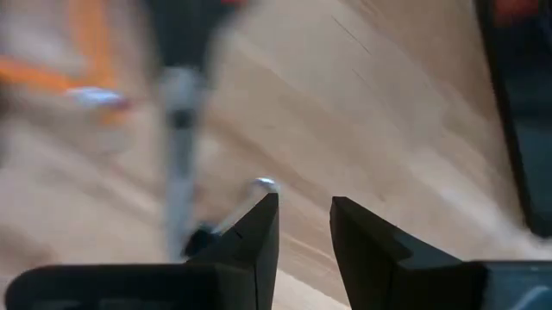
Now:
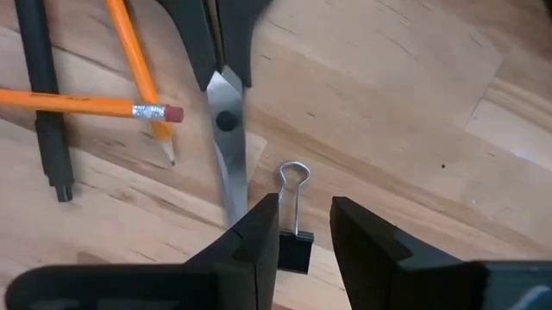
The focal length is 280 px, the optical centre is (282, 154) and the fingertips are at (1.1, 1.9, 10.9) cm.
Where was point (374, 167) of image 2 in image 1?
[322, 190]
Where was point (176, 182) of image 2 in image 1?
[117, 172]
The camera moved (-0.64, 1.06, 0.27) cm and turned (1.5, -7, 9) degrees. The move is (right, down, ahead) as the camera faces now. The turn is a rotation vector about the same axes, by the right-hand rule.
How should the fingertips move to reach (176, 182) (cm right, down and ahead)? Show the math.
Match in image 1: (117, 172)
Lens distortion: small, but there's too little parallax to triangulate reliably
Depth by eye ~ 14.6 cm
Right of the camera = (x - centre x) * depth / focal length = (176 - 282) * 14.6 / 280 = -5.5 cm
Down from the camera = (y - centre y) * depth / focal length = (182 - 154) * 14.6 / 280 = 1.5 cm
From the fingertips = (right, down, depth) - fingertips = (-5.5, 1.5, 14.6) - (1.1, 1.9, 10.9) = (-6.6, -0.4, 3.7) cm
Would closing now pinch that exact spot? no
